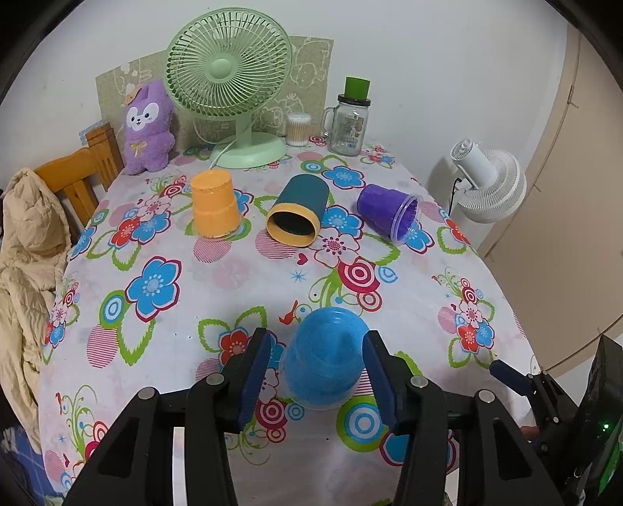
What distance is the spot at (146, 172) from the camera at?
That's 427 mm.
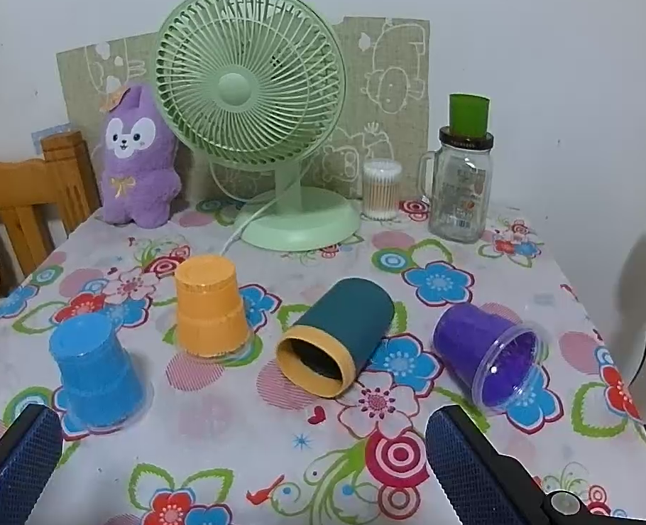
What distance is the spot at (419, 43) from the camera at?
That's 578 mm.
